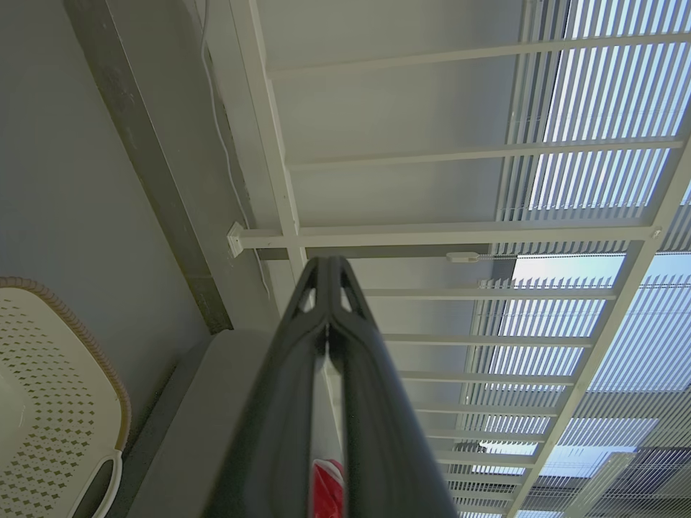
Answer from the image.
Give the depth of the surface at <643, 466> relative to the camera. I need it in centimeters. Digits only. Answer: 169.1
Looking at this photo, what's the depth of the surface at <517, 188> (centimeters)? Digits only. Answer: 99.5
Which is at a greater distance from the camera, the surface at <435, 416> or the surface at <79, 201>? Answer: surface at <435, 416>
what is distance of the surface at <214, 267> to the camera
I need it in centimeters. Digits only. Answer: 80.3
Is the surface at <308, 191> less than 53 cm from the camera? Answer: No
distance from camera to the surface at <237, 74> (centimeters)? Digits only. Answer: 86.4
How far off is the surface at <435, 416> from the surface at <79, 201> (centimeters)? Digits only. Answer: 133.9
Kindly provide the distance between the surface at <308, 191> and the surface at <237, 74>. I need it in centimeters. Digits only. Answer: 37.5
